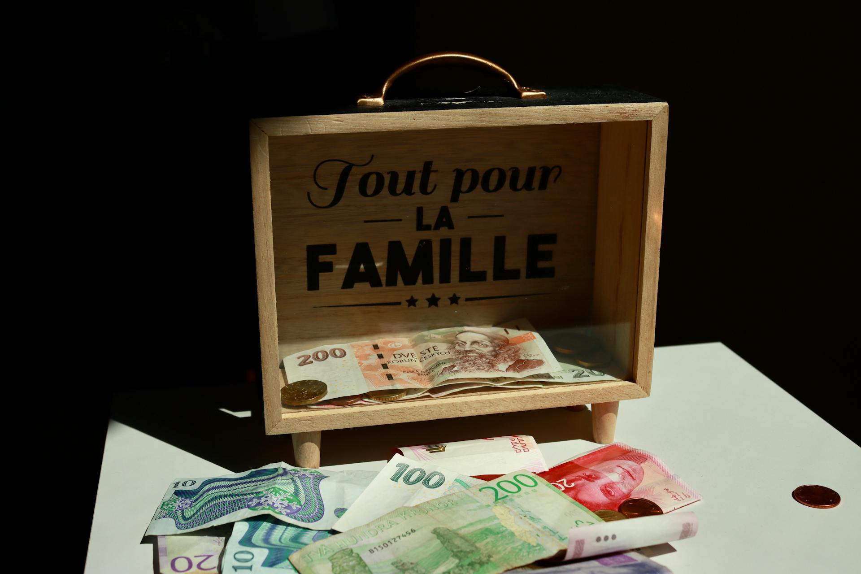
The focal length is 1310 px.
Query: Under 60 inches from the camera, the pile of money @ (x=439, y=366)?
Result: yes
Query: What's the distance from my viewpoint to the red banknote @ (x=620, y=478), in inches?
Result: 24.6 inches
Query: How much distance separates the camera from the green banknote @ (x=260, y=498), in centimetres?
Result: 59.5 centimetres
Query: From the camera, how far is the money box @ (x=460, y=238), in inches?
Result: 26.9 inches
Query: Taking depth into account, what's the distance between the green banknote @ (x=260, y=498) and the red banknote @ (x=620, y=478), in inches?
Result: 6.7 inches
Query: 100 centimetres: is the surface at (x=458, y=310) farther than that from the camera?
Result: no
